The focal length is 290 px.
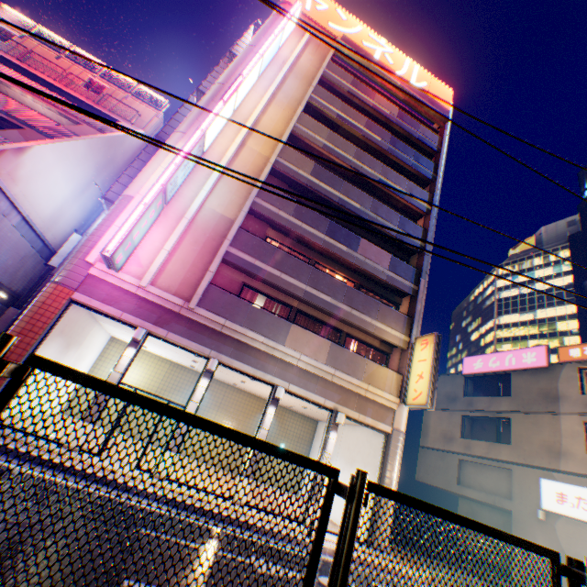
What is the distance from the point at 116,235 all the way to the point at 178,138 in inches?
273

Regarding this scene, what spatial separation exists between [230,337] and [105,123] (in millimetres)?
8962

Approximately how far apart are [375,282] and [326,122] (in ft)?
37.6

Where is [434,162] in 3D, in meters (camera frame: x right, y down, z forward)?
(10.42, -9.67, 21.72)

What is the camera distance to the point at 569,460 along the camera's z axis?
15.2 meters

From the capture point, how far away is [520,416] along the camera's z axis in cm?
1828

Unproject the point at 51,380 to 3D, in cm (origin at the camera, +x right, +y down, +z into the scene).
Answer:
(-1007, 361, 1223)

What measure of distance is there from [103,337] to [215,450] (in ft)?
29.3

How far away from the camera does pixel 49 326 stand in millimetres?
10000

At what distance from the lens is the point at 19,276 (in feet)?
48.4

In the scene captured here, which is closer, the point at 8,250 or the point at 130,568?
the point at 130,568

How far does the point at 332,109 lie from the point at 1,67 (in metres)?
18.9

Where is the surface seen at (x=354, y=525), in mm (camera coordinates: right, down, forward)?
(390, 1481, 1877)

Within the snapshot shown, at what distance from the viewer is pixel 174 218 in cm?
1280

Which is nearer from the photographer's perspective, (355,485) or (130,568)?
(355,485)

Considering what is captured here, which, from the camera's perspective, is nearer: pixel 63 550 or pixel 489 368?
pixel 63 550

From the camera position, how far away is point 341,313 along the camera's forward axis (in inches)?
555

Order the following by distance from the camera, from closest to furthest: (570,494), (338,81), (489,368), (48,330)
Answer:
1. (48,330)
2. (570,494)
3. (338,81)
4. (489,368)

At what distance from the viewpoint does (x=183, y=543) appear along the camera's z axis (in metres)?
6.34

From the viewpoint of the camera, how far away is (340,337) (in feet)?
50.5

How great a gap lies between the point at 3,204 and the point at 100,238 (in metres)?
4.45

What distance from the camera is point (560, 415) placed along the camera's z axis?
1645 centimetres

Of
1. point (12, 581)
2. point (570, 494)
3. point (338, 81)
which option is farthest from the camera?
point (338, 81)
